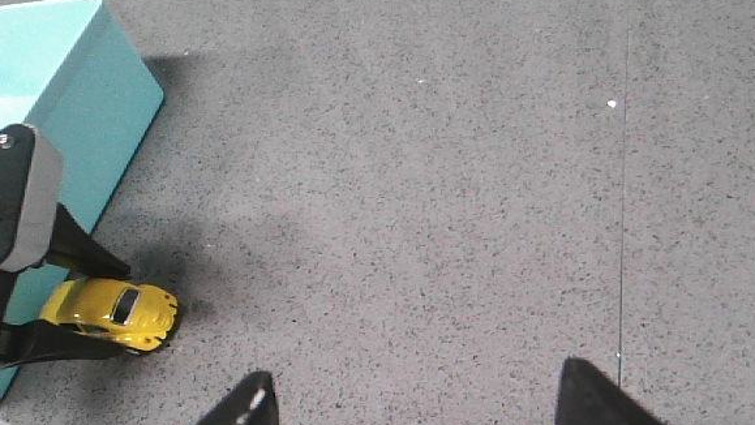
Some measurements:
Suppose two grippers wait at opposite side edges of the image. Which one, left or right, has the shorter reach to the yellow beetle? -> left
Measuring x from the photo's centre, increasing to the left, is the yellow beetle's horizontal error negative or positive? -> positive
